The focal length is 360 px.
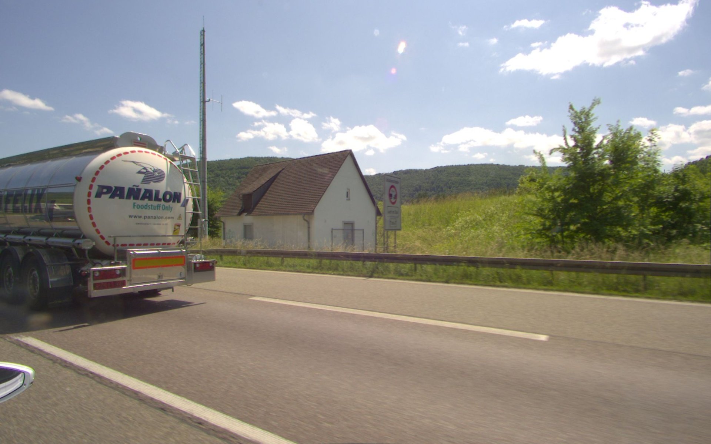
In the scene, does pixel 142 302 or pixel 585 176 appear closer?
pixel 142 302

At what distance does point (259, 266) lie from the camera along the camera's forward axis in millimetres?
15289

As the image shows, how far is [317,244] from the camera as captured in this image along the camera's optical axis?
2259cm

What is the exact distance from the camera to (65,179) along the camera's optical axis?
6.85 metres

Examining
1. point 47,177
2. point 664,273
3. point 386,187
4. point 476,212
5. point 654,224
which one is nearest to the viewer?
point 47,177

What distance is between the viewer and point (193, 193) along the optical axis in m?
7.67

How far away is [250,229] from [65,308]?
19.6 m

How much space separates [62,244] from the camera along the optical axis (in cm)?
691

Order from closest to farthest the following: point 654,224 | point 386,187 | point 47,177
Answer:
1. point 47,177
2. point 386,187
3. point 654,224

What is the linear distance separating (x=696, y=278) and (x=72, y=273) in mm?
13152

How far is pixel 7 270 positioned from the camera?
26.3ft

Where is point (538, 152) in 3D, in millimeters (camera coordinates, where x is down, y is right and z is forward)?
(-3013, 7505, 14964)

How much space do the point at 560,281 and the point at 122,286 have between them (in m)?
10.1

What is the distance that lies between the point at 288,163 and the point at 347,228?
24.8 ft

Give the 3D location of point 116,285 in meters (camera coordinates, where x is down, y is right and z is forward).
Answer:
(0.92, -4.01, 6.07)

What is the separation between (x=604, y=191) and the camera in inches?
539

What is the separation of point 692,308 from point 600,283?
6.32ft

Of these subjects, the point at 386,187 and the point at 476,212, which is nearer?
the point at 386,187

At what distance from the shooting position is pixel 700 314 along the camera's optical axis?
684 cm

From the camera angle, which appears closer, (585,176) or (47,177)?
(47,177)

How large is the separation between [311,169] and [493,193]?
13.3 meters

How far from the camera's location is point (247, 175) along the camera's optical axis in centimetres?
3052

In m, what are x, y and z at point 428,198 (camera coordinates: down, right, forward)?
(-2.43, 6.17, 30.80)
